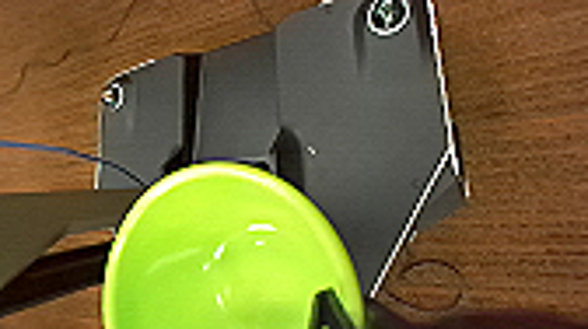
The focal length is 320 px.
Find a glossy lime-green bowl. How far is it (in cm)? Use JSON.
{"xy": [229, 253], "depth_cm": 16.6}
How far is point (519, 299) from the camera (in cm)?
58.7
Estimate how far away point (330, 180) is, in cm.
43.4
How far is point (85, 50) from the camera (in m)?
1.055
